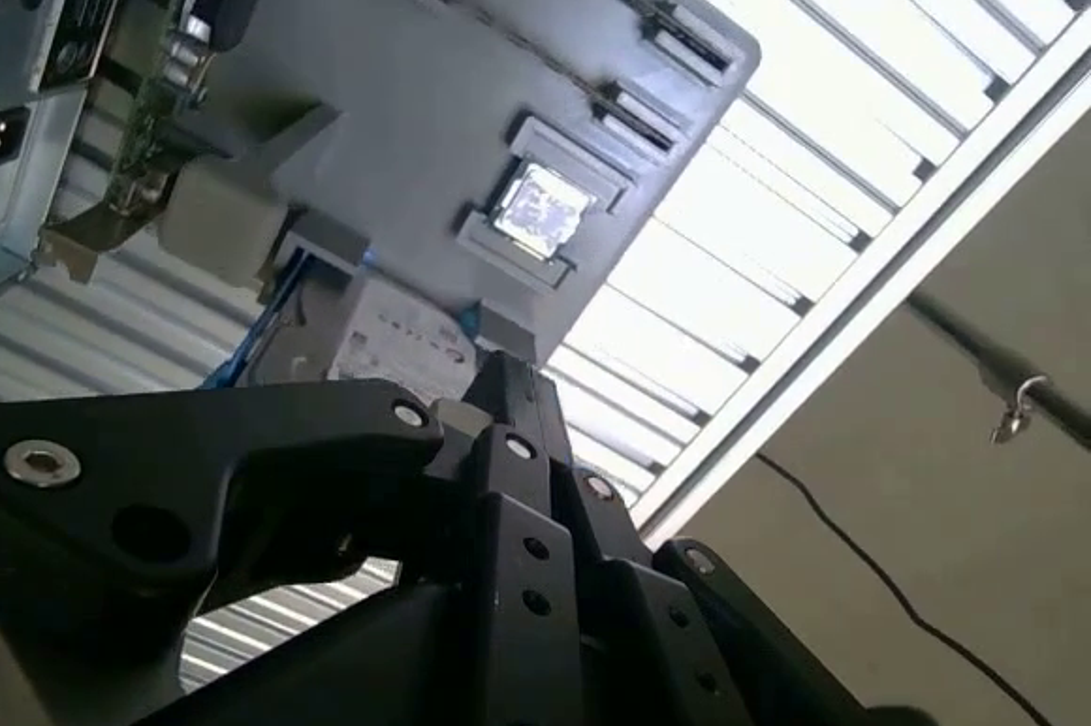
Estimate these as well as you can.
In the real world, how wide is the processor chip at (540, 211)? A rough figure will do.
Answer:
3 cm
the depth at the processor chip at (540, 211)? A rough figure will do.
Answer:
33 cm
